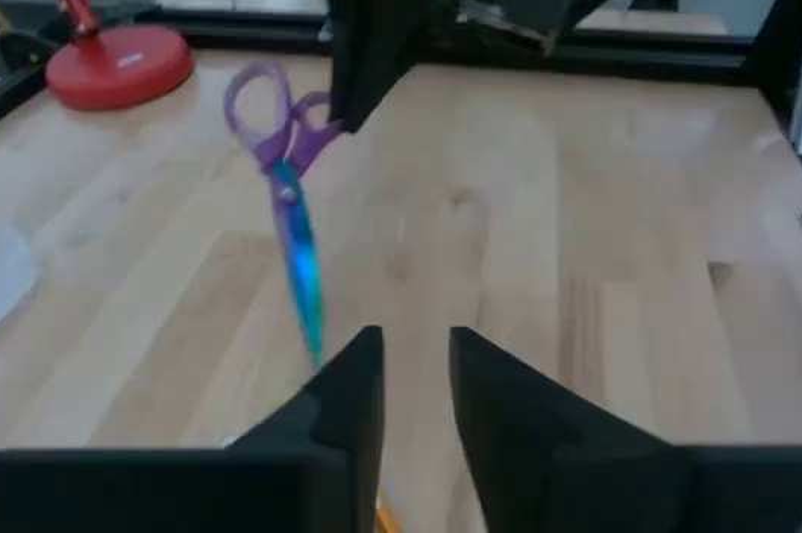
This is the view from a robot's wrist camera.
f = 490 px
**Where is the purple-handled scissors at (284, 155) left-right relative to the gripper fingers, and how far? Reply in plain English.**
Measured sideways from the fingers, the position of the purple-handled scissors at (284, 155) is 2.2 in to the left.

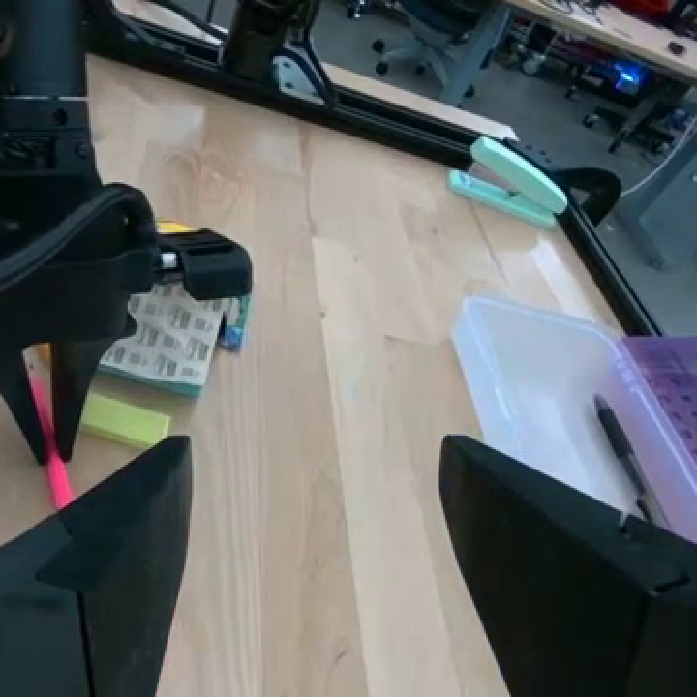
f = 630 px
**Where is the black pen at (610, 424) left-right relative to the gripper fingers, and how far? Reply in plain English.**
Measured sideways from the fingers, the position of the black pen at (610, 424) is 9.3 in to the right.

